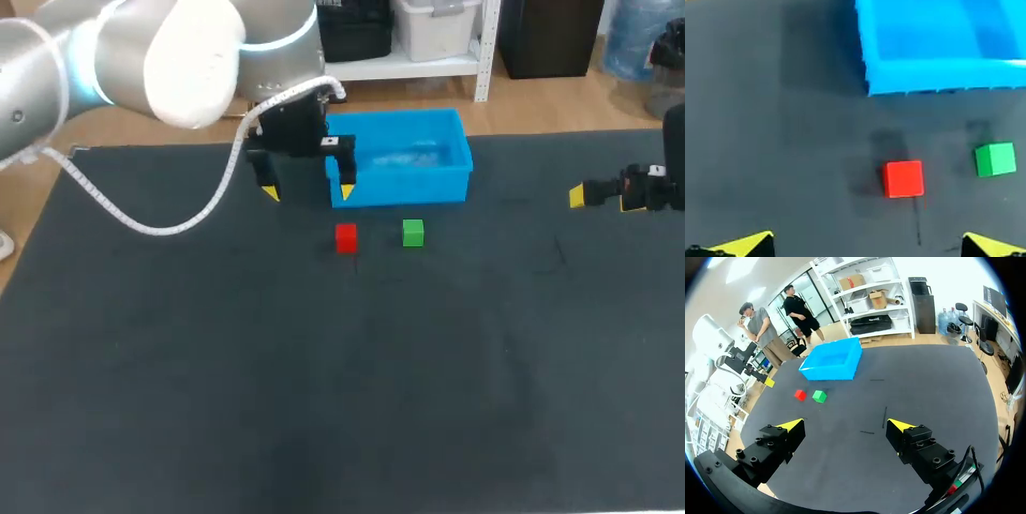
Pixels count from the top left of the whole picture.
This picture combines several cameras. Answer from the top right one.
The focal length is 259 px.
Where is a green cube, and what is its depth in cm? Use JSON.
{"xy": [994, 160], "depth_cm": 22.2}
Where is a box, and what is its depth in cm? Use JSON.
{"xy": [959, 73], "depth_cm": 20.7}
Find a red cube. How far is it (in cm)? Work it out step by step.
Location: (905, 177)
Opposite edges: (884, 180), (923, 178)
Span in the image = √((923 - 884)² + (180 - 178)²) = 39 px
True span ≈ 3.4 cm
Distance from the camera = focal length · true span / span in the image = 259 · 3.4 / 39 = 22.6 cm
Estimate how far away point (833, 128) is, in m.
0.246
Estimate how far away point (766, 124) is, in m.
0.242
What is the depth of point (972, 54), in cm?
27.3
